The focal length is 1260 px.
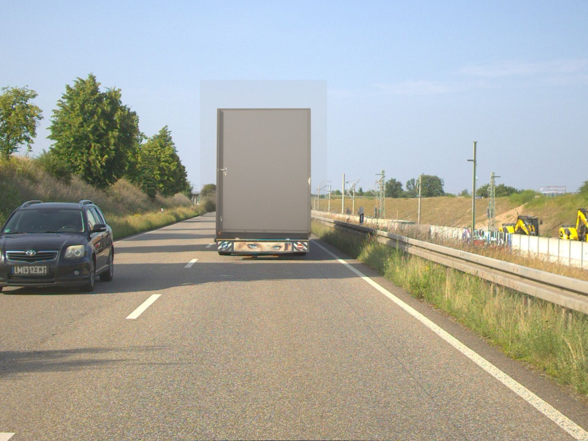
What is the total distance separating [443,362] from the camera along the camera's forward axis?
1207 centimetres

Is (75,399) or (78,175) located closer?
(75,399)

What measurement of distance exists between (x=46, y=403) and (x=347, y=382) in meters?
2.58

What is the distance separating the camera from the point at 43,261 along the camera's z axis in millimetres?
20913

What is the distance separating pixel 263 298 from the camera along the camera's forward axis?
63.6ft

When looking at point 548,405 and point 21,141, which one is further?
point 21,141

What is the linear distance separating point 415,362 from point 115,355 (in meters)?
2.93

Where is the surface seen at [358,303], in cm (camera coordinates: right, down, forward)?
(97, 123, 1874)

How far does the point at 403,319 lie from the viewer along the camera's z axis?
639 inches

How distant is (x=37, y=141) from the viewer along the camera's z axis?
6234 cm

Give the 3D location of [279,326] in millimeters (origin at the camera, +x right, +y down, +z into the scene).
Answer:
(-174, 1272, 15135)

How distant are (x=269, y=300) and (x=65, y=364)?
303 inches

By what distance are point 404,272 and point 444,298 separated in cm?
580

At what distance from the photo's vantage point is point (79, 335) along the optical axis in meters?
14.2

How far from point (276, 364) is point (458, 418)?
315cm

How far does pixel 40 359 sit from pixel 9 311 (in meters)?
5.41

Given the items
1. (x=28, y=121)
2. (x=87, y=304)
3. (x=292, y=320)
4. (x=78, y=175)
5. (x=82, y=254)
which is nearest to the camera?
(x=292, y=320)

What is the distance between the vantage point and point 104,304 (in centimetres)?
1827

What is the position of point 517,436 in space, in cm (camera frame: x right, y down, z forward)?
(145, 140, 819)

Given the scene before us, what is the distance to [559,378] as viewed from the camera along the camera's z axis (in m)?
10.9

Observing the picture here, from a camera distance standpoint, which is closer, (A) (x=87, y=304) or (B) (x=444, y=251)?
(A) (x=87, y=304)

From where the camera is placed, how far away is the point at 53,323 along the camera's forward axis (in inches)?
610

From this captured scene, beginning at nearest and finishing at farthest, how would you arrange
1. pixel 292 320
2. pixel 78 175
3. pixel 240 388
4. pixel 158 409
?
pixel 158 409 < pixel 240 388 < pixel 292 320 < pixel 78 175
